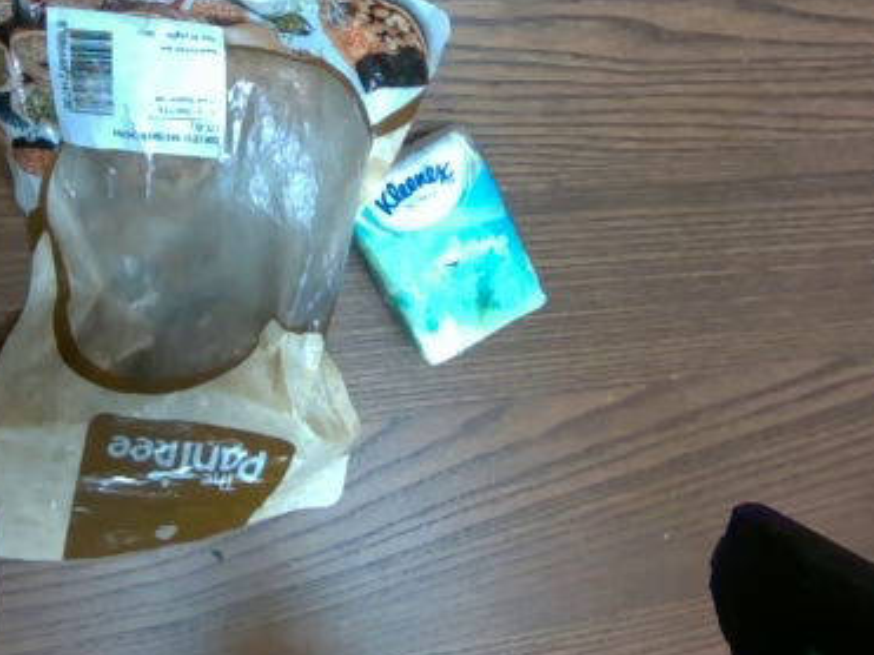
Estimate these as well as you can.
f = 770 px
From where the fingers are now, what move reaches the snack bag at (199, 95)? Give all three directions. Answer in a sentence.
Relative to the gripper's fingertips, the snack bag at (199, 95) is positioned 0.043m to the left, 0.019m up and 0.149m forward.

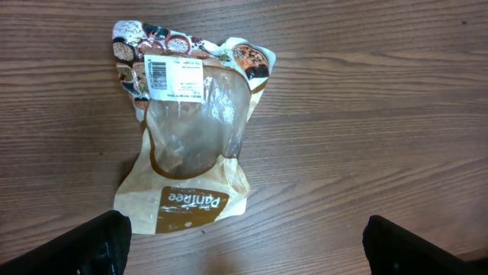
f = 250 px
From where the fingers are now, what move reaches the snack bag at (194, 80)? Give all three directions. Answer in a sentence.
Relative to the gripper's fingertips, the snack bag at (194, 80) is positioned 0.045m to the left, 0.022m up and 0.148m forward.

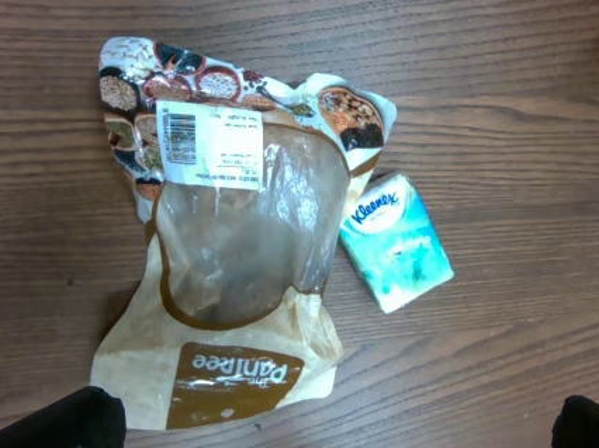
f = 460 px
From where the fingers are now, what move reaches the bag at (246, 153)? Give all three directions. Answer in a sentence.
Relative to the gripper's fingertips, the bag at (246, 153) is positioned 0.043m to the left, 0.019m up and 0.149m forward.

